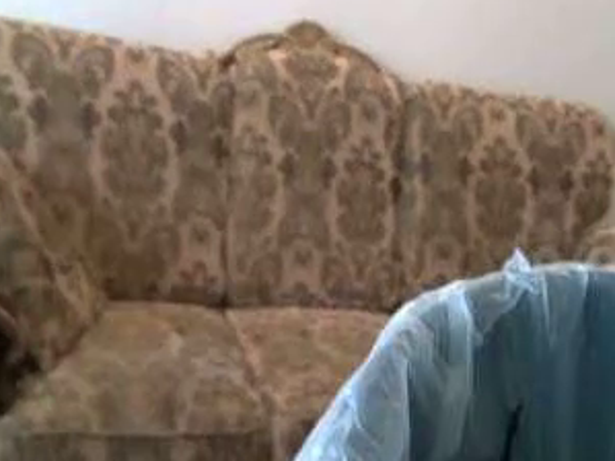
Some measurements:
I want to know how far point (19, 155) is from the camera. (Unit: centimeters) It's about 171.7 cm away.
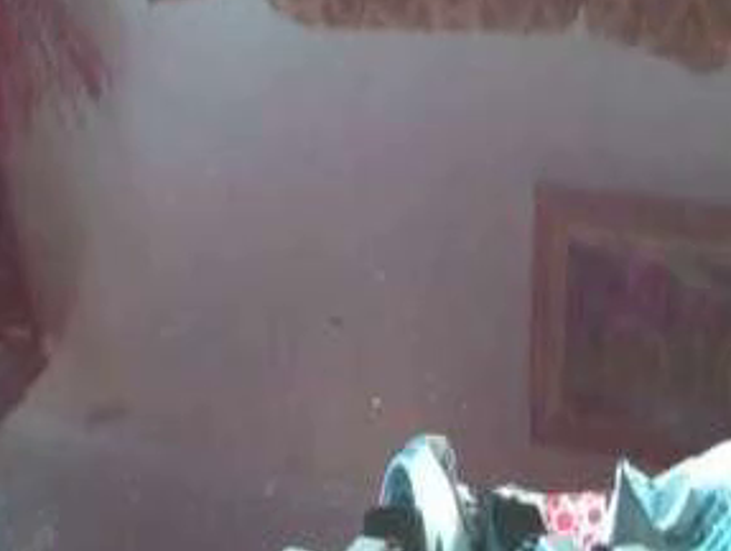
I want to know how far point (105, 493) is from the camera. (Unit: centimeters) It's about 31.3 cm away.
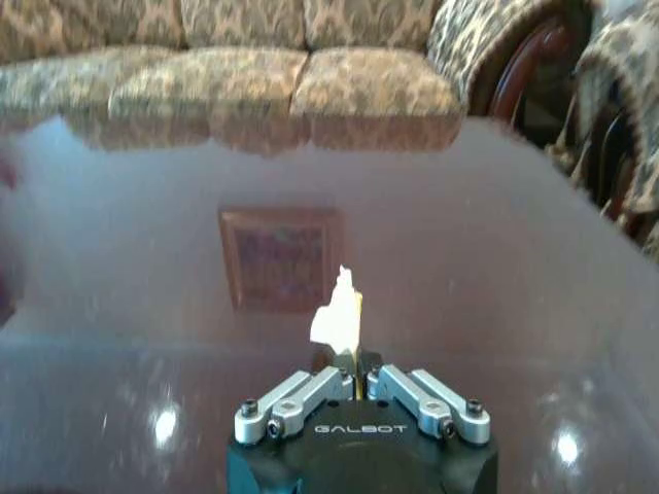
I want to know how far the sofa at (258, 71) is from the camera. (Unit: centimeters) It's about 109.4 cm away.
